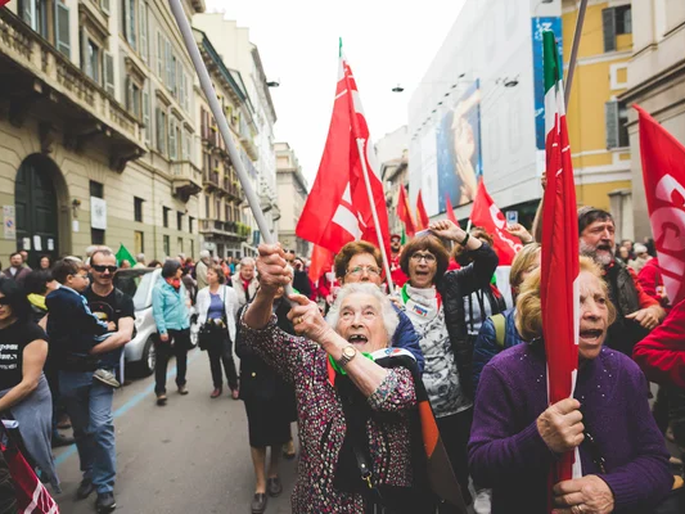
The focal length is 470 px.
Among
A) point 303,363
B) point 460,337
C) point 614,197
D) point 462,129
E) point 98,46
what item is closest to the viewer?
point 303,363

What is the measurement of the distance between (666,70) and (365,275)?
1369 cm

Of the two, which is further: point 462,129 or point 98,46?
point 462,129

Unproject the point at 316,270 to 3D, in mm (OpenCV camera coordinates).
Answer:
(-287, 150, 5242)

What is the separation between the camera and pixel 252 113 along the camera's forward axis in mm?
52610

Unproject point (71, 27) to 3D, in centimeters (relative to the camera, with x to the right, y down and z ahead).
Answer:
(-753, -637, 1296)

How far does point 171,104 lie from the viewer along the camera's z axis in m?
23.2

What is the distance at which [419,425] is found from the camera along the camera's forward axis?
184cm

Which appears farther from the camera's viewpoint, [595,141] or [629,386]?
[595,141]

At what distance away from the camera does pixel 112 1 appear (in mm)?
16235

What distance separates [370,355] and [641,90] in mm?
15649

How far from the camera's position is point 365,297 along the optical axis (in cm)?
211

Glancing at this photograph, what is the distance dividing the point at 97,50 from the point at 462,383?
16.8 meters

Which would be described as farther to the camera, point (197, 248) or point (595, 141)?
point (197, 248)

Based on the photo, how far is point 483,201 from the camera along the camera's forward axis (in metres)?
6.53

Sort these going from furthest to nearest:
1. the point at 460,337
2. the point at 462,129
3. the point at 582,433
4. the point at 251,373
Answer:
the point at 462,129 → the point at 251,373 → the point at 460,337 → the point at 582,433

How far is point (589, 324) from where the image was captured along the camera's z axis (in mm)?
1590

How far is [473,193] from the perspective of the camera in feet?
87.7

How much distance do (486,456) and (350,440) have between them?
0.49m

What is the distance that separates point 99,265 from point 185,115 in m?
25.1

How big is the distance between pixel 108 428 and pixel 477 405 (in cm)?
305

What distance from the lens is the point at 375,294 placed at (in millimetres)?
2157

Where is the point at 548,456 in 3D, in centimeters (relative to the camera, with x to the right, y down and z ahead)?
(61, 59, 141)
